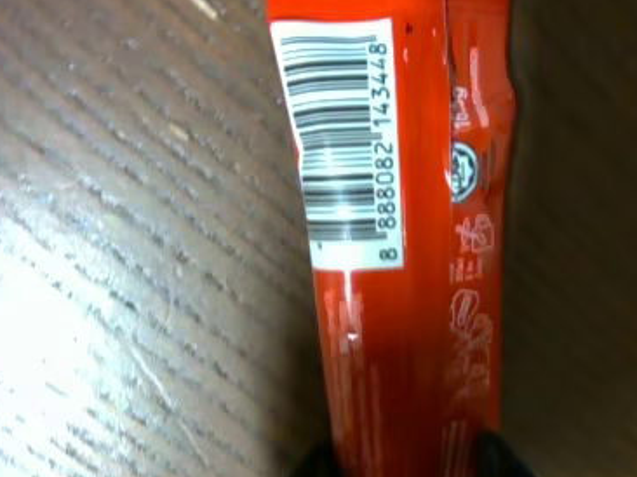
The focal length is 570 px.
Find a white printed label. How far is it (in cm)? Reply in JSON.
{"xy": [336, 65], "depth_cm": 6.9}
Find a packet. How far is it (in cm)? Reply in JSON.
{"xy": [390, 33], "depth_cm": 6.8}
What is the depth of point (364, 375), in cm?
7.9
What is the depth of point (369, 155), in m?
0.071
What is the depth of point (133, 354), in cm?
8.8
